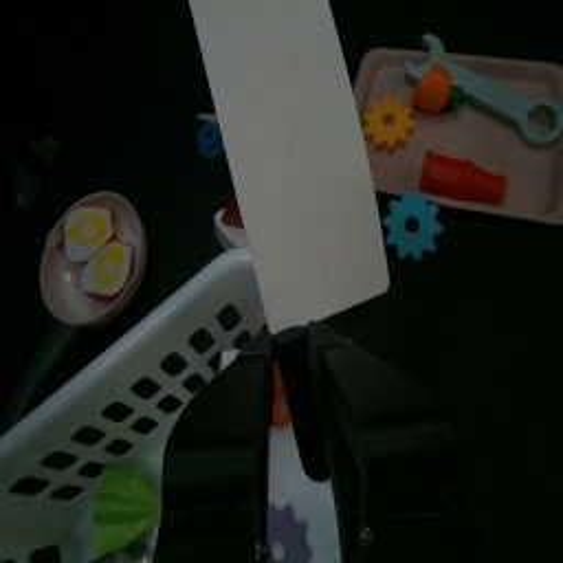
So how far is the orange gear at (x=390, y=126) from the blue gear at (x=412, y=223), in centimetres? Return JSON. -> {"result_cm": 8.9}
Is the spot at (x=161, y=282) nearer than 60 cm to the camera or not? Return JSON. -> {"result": true}
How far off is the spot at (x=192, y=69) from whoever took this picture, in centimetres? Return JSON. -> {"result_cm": 46.0}
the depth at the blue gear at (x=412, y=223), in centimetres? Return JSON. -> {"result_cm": 34.7}
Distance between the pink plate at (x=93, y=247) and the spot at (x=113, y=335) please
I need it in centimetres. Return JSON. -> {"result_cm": 7.9}
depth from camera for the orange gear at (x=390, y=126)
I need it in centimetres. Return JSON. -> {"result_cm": 37.5}
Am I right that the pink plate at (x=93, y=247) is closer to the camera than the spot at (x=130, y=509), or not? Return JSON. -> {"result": false}
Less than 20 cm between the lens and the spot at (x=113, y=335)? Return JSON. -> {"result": false}
